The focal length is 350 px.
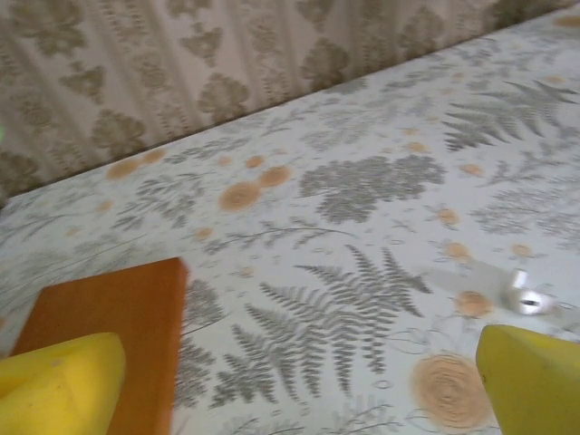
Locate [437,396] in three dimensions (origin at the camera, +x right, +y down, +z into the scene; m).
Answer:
(0.079, 0.097, 0.191)

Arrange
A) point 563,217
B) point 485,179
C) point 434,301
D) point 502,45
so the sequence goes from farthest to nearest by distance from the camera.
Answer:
point 502,45
point 485,179
point 563,217
point 434,301

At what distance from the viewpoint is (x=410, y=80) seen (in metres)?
0.444

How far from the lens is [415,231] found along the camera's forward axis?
10.78 inches

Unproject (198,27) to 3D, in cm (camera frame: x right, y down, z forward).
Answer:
(-10.9, -21.8, 40.2)

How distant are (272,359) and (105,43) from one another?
379 millimetres

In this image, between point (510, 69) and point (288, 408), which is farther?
point (510, 69)

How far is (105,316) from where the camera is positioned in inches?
10.03

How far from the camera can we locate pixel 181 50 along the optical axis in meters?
0.412

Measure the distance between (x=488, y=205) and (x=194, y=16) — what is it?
36.2 cm

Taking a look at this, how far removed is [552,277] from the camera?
22.5 centimetres

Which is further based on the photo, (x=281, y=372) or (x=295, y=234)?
(x=295, y=234)

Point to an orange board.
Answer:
[112,304]

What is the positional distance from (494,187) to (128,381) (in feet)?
1.002

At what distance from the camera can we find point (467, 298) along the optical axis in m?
0.227

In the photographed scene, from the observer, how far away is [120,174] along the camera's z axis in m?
0.426

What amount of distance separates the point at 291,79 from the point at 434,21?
211mm

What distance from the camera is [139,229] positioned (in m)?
0.344
